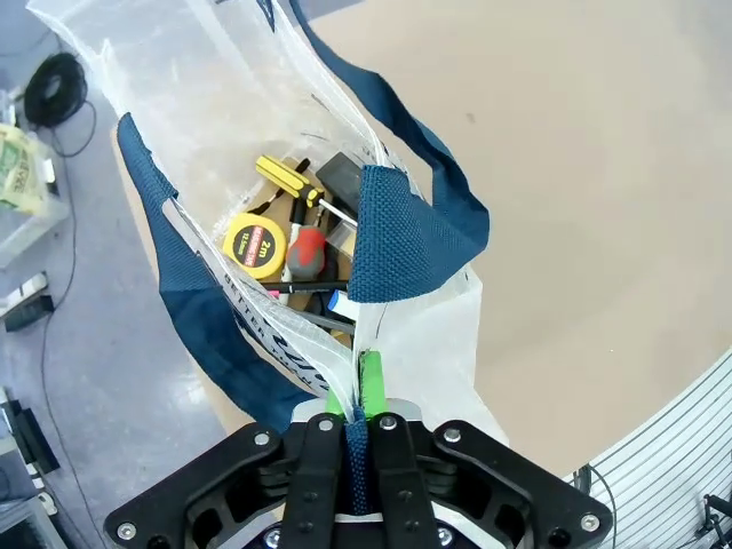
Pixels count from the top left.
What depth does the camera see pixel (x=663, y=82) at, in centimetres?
Somewhere near 40.4 centimeters.
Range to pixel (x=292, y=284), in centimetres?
Somewhere near 38.3 centimeters.
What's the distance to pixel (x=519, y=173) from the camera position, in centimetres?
That's 40.5 centimeters.
